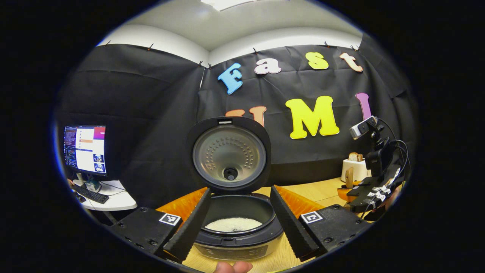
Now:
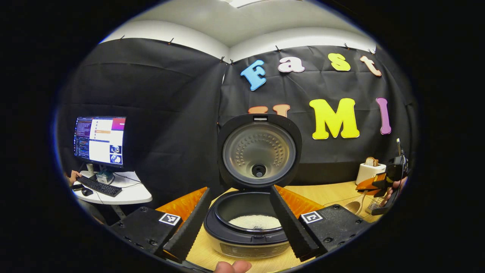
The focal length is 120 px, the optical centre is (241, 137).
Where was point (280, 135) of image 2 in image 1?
[248, 138]
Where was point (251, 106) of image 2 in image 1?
[228, 110]
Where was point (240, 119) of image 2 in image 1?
[205, 123]
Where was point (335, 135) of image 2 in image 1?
[313, 134]
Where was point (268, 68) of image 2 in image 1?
[245, 71]
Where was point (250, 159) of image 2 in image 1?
[221, 163]
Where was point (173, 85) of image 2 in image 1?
[151, 92]
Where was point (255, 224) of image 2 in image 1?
[234, 226]
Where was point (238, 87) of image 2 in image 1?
[215, 92]
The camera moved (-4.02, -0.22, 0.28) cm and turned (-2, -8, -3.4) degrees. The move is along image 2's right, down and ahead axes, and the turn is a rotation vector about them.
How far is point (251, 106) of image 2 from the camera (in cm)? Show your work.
Same point in image 1: (228, 110)
Lens distortion: too large to triangulate
Depth ≈ 93.2 cm
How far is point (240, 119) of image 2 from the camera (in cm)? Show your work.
Same point in image 1: (205, 123)
Lens distortion: small
With the camera's turn undone = (205, 123) rotated by (2, 8, 3.4) degrees = (223, 118)
Parallax in x = 223 − 240 = -17 px
Pixels from centre = 223 − 241 = -18 px
Depth = (focal length × move right − pixels from centre × move ahead) / parallax = (120 × (-4.02) − (-18) × 0.28) / (-17) = (-482.4 − (-5.04)) / (-17) = -477.36 / (-17) = 28.1 cm
